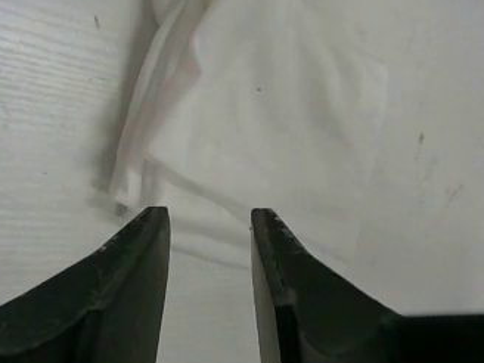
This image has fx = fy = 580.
Operator: In this wrist-cam shot, is the white garment at (x=257, y=111) on the left or the right side of the fingers?
Robot: right
Operator: How far ahead, along the approach direction, is the white garment at (x=257, y=111) from the gripper fingers (mm)? Leave out the unit.
Robot: 95
